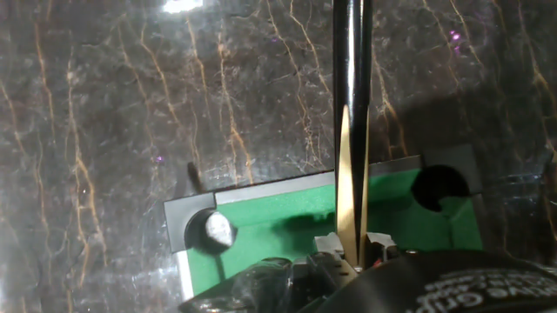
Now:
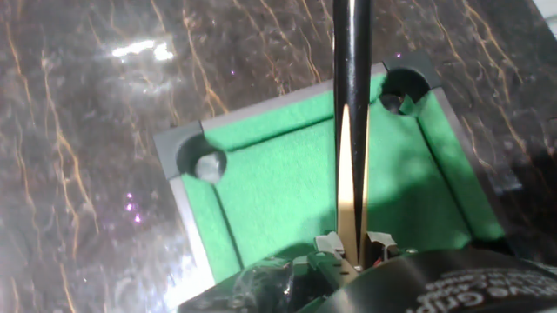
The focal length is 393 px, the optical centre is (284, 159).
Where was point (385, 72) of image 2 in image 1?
[423, 166]
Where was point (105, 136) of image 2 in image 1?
[123, 166]
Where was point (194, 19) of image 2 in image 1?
[229, 47]
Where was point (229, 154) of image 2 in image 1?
[240, 228]
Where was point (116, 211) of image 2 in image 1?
[125, 247]
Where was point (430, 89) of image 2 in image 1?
[469, 193]
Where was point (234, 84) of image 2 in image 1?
[261, 128]
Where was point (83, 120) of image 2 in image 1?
[102, 145]
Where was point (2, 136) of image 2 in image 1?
[22, 151]
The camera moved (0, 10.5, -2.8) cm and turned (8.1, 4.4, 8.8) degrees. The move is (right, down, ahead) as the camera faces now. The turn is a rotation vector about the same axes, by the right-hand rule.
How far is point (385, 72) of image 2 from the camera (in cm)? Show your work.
In image 1: (423, 166)
Lens distortion: small
Corrected for the turn = (423, 166) rotated by (-8.1, -4.4, -8.8) degrees = (395, 202)
Parallax in y = 202 - 72 = 130 px
Pixels from centre = 202 - 159 = 43 px
Depth = (focal length * move down - pixels from centre * move ahead) / parallax = (393 * 10.5 - 43 * (-2.8)) / 130 = (4126.5 - (-120.4)) / 130 = 4246.9 / 130 = 32.7 cm
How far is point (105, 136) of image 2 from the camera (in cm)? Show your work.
In image 1: (123, 166)
Lens distortion: small
Corrected for the turn = (123, 166) rotated by (-8.1, -4.4, -8.8) degrees = (91, 252)
Parallax in y = 252 - 136 = 116 px
Pixels from centre = 252 - 159 = 93 px
Depth = (focal length * move down - pixels from centre * move ahead) / parallax = (393 * 10.5 - 93 * (-2.8)) / 116 = (4126.5 - (-260.4)) / 116 = 4386.9 / 116 = 37.8 cm
